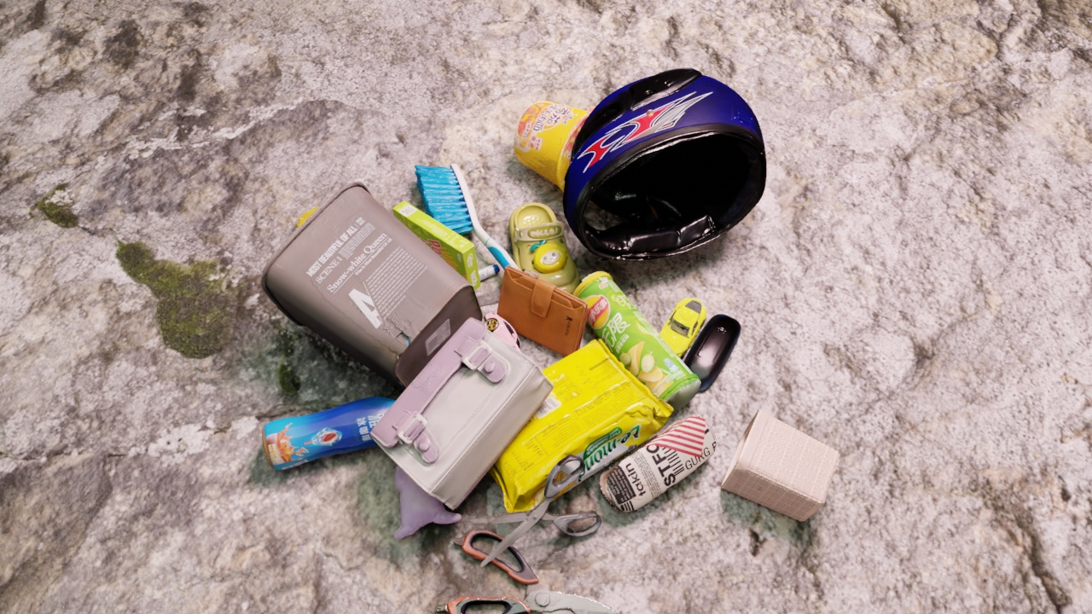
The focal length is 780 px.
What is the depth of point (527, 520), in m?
0.94
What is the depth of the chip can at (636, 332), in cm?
108.5
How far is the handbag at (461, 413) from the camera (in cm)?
96.4
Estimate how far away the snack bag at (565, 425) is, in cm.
101.2
